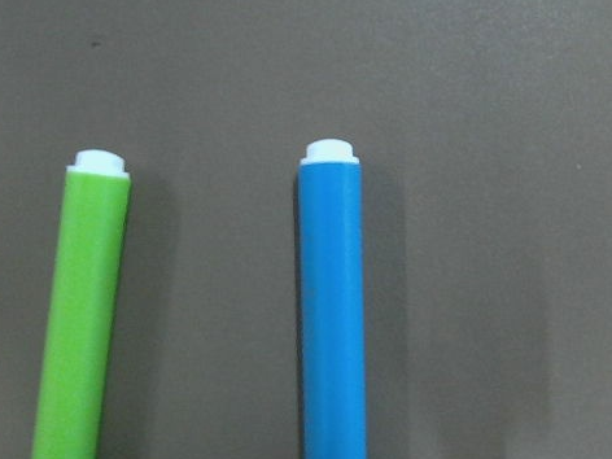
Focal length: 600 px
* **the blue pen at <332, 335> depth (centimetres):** 15
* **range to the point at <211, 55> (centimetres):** 16
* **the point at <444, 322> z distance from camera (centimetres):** 16
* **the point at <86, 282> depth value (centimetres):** 15
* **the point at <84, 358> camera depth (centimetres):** 16
